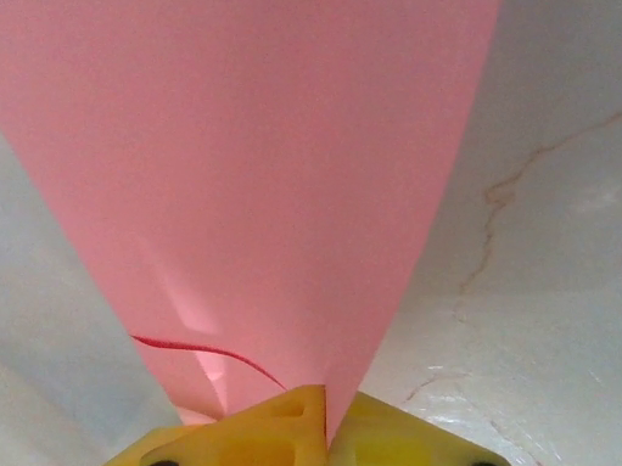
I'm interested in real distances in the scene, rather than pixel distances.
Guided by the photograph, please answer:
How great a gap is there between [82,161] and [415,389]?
9.1 centimetres

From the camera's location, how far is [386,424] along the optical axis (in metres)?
0.074

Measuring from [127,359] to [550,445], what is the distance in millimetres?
131

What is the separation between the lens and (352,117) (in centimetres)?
7.2

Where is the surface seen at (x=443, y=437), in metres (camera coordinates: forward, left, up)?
(0.070, -0.020, -0.030)

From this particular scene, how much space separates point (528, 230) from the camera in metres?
0.074

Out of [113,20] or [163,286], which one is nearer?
[113,20]

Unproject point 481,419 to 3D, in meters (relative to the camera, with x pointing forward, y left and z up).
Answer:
(0.108, -0.039, -0.043)

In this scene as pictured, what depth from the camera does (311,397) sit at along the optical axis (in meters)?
0.084

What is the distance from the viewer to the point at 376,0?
61 mm

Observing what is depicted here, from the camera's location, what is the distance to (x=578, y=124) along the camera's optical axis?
6.1 centimetres

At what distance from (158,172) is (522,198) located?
68 mm

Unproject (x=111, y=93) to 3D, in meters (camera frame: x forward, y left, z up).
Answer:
(0.089, 0.037, 0.026)

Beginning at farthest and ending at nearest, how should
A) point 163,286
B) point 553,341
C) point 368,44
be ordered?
1. point 163,286
2. point 553,341
3. point 368,44

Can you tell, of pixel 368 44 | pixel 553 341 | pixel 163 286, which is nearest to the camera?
pixel 368 44

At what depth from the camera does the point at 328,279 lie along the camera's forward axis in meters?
0.096

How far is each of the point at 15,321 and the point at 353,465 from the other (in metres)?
0.170

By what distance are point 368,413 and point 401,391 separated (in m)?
0.037

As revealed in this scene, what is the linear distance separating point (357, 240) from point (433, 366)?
3.7 cm

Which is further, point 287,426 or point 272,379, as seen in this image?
point 272,379

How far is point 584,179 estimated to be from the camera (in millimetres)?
65

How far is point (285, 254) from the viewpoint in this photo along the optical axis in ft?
0.317
